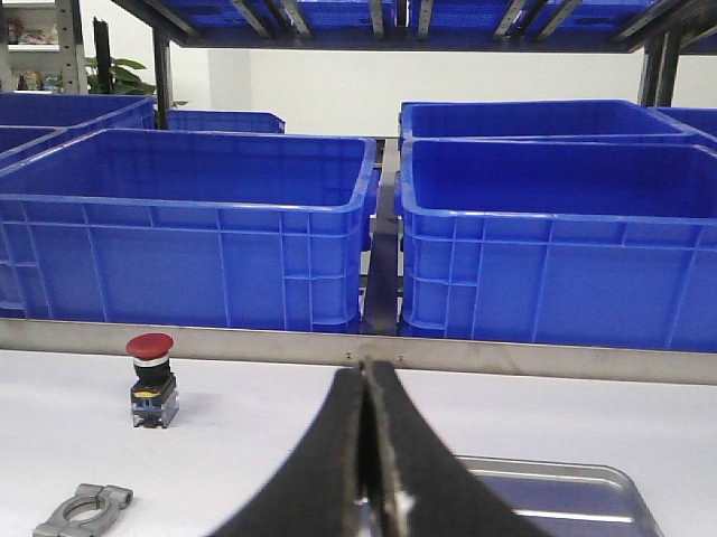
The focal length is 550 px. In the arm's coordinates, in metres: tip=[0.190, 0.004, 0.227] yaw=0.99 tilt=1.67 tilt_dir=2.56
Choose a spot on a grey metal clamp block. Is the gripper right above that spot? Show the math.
Grey metal clamp block: at (110, 498)
Going straight down, the gripper lands: below the picture
Offset right in the picture ≈ -0.181 m
Offset up in the picture ≈ 0.228 m
Picture right, in the arm's axes = (cos(yaw), sin(yaw)) = (cos(0.99), sin(0.99)) = (0.549, 0.836)
Picture up, in the arm's axes = (-sin(yaw), cos(yaw)) = (-0.836, 0.549)
Move = offset right * picture right + offset up * picture up = -0.181 * (0.549, 0.836) + 0.228 * (-0.836, 0.549) = (-0.290, -0.026) m
Goal = tip + move = (0.190, 0.004) + (-0.290, -0.026) = (-0.100, -0.022) m
Length of the move = sqrt((-0.290)^2 + (-0.026)^2) = 0.291 m
Lined up (within 0.02 m)? 0.291 >= 0.02, so no
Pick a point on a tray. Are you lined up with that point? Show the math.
Tray: at (574, 500)
Going straight down, the gripper lands: below the picture
Offset right in the picture ≈ 0.148 m
Offset up in the picture ≈ 0.242 m
Picture right, in the arm's axes = (cos(yaw), sin(yaw)) = (cos(0.99), sin(0.99)) = (0.549, 0.836)
Picture up, in the arm's axes = (-sin(yaw), cos(yaw)) = (-0.836, 0.549)
Move = offset right * picture right + offset up * picture up = 0.148 * (0.549, 0.836) + 0.242 * (-0.836, 0.549) = (-0.121, 0.257) m
Goal = tip + move = (0.190, 0.004) + (-0.121, 0.257) = (0.069, 0.261) m
Length of the move = sqrt((-0.121)^2 + 0.257^2) = 0.284 m
Lined up (within 0.02 m)? 0.284 >= 0.02, so no
